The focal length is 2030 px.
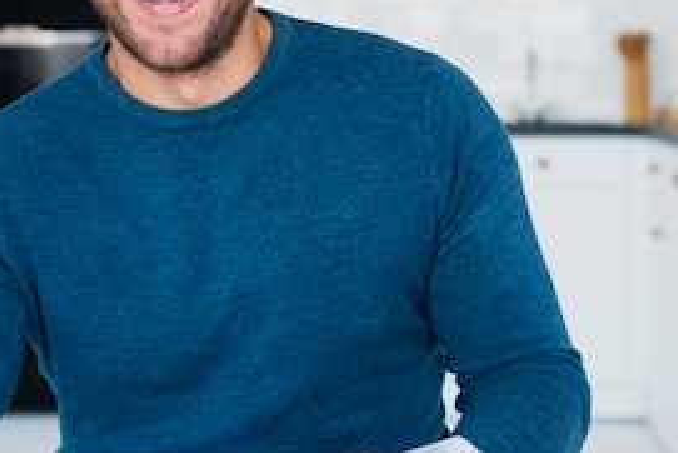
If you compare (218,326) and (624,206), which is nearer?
(218,326)

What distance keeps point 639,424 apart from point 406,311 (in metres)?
4.57

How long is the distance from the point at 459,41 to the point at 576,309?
3.43 ft

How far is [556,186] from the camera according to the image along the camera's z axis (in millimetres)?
6334

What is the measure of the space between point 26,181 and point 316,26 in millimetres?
331

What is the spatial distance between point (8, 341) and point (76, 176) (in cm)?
16

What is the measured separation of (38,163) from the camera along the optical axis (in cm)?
185

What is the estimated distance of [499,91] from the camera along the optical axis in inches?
268

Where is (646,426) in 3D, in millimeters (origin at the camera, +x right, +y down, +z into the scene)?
(948, 616, 6278)

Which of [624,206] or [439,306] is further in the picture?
[624,206]

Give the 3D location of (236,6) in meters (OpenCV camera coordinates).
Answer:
(-0.09, -0.20, 1.81)

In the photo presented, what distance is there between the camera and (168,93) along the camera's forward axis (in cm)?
188

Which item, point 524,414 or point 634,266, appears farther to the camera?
point 634,266

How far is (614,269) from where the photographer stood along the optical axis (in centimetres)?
636

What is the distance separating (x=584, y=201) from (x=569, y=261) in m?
0.20

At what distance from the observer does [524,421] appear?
1.73 meters

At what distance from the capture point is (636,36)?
22.0ft

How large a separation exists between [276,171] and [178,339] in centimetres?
18

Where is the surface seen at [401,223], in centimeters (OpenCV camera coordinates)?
(6, 0, 187)

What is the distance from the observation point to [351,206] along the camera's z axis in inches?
73.2

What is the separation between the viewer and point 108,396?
5.98 feet
